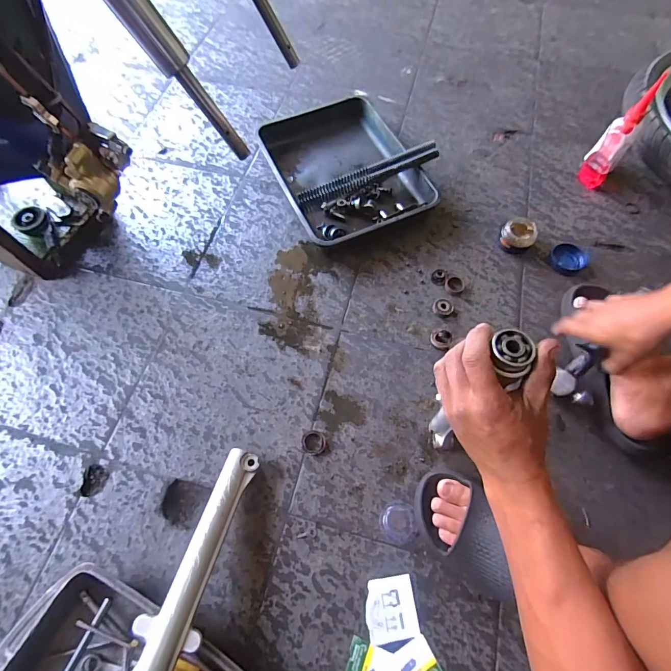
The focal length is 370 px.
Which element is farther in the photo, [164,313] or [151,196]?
[151,196]

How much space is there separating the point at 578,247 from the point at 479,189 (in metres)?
0.224

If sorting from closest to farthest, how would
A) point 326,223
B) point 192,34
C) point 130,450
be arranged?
1. point 130,450
2. point 326,223
3. point 192,34

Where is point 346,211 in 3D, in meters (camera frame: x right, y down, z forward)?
(0.023, -0.247, 0.745)

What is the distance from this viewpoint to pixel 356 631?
47.1 centimetres

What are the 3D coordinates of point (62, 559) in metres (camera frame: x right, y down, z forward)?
(-0.372, 0.304, 0.507)

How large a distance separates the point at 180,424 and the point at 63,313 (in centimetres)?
31.2

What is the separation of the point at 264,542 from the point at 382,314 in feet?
1.307

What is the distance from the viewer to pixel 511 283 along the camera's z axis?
0.687m

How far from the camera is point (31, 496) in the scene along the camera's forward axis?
0.539m

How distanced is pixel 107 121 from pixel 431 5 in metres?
0.944

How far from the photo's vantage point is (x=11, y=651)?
0.428 m

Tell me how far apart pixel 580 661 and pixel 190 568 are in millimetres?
393

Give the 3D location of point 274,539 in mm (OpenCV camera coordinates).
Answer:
(-85, 282, 516)

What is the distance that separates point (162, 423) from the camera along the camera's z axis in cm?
58.5

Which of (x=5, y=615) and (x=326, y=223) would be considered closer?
(x=5, y=615)

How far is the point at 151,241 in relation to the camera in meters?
0.732

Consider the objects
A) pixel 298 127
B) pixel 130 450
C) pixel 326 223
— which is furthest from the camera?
pixel 298 127

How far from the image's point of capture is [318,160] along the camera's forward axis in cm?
81.0

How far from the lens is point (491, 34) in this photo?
1.003 metres

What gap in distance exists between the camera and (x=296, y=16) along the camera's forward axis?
1059mm

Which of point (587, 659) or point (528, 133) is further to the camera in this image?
point (528, 133)

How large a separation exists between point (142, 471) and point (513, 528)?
500mm
